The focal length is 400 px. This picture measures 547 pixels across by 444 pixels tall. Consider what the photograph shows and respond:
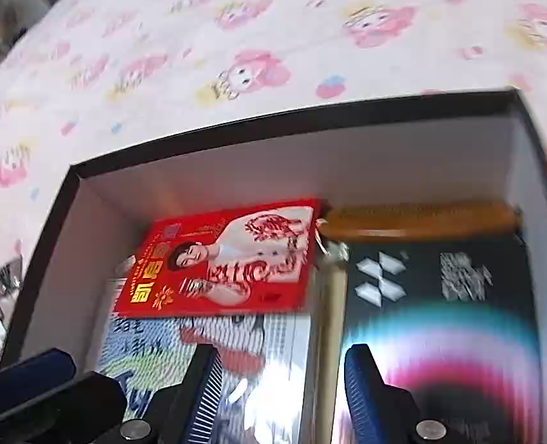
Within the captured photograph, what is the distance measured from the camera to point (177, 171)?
0.765 feet

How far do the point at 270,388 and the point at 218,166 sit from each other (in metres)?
0.124

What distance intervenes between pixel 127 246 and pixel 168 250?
58 millimetres

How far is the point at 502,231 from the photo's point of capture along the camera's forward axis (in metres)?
0.181

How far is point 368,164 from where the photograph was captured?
0.202m

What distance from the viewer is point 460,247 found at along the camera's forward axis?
18.3cm

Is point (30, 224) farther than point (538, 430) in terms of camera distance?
Yes

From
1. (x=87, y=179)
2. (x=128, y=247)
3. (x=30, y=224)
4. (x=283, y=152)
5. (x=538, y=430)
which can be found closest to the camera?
(x=538, y=430)

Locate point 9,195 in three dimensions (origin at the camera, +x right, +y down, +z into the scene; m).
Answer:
(-0.352, -0.042, 0.446)

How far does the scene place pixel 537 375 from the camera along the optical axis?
0.136 metres

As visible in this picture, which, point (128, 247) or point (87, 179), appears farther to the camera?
point (128, 247)

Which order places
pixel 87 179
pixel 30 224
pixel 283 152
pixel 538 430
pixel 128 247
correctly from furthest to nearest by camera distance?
pixel 30 224 > pixel 128 247 > pixel 87 179 > pixel 283 152 > pixel 538 430

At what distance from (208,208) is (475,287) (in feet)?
0.560

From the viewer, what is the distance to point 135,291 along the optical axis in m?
0.249

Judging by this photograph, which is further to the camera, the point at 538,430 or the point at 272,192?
the point at 272,192

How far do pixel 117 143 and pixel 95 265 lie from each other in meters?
0.191

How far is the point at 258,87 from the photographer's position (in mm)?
366

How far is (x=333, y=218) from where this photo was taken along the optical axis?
23.3 centimetres

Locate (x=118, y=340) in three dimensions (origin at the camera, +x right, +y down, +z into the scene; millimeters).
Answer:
(-102, 76, 238)

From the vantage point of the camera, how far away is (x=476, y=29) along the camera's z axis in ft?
1.002

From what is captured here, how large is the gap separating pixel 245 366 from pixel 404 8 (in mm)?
375

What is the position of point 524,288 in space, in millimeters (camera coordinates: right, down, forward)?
(118, 30, 159)

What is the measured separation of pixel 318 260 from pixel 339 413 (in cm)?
8.3
